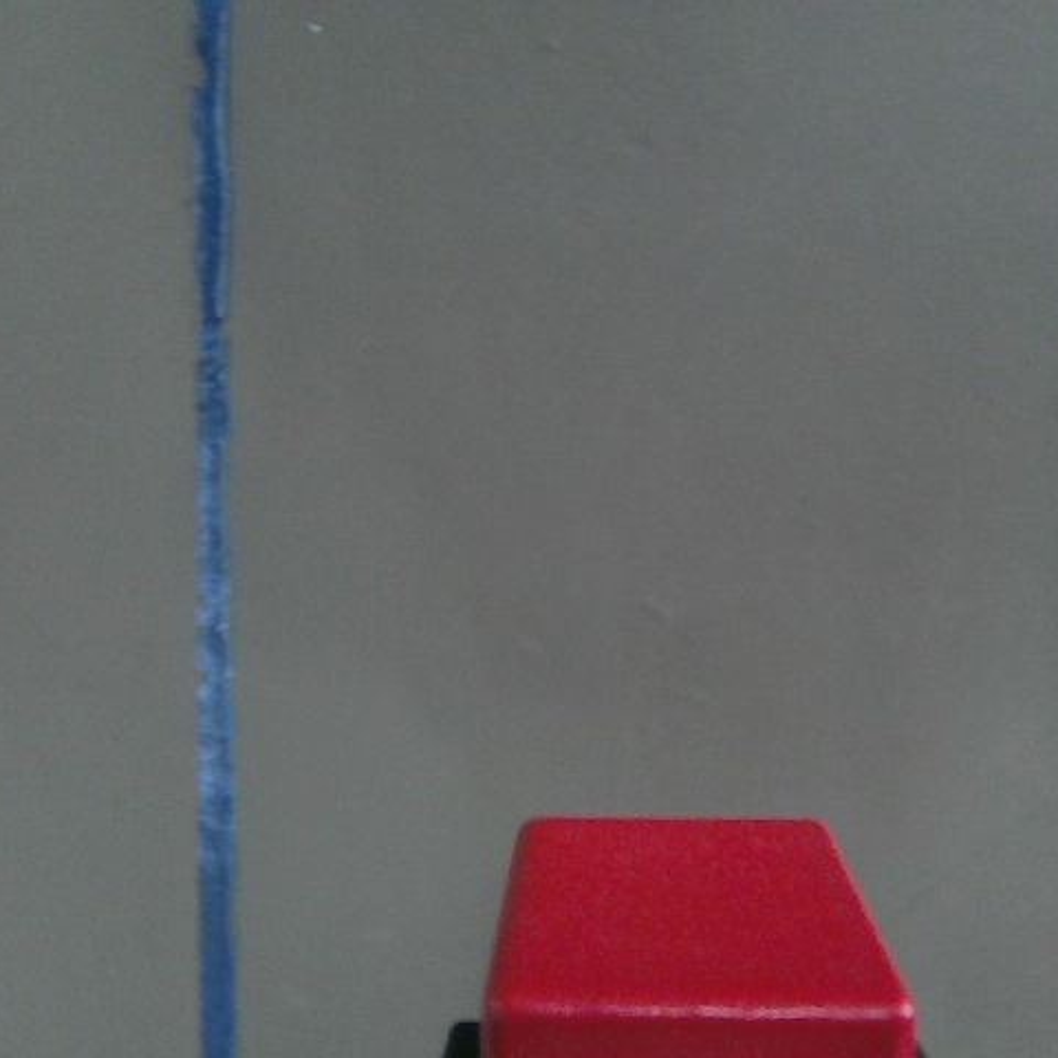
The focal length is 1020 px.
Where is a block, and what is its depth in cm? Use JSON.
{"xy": [657, 937], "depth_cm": 11.9}
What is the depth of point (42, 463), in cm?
25.5
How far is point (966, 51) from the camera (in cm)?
21.1
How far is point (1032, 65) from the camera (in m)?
0.21
